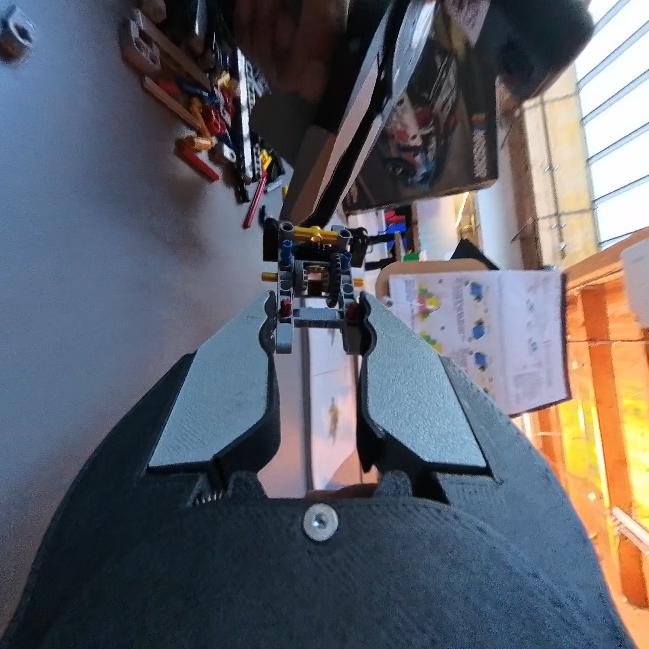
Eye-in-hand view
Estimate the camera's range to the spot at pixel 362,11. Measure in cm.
I'd say 13.2 cm.
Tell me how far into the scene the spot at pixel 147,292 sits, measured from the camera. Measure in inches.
It's about 5.6 in away.
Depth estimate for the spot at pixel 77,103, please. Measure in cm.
Roughly 11.7 cm from the viewpoint.
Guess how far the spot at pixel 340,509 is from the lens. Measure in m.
It's roughly 0.052 m from the lens.
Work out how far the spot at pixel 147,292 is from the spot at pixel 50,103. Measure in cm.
Best guess: 7.8 cm.
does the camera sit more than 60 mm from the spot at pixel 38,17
yes
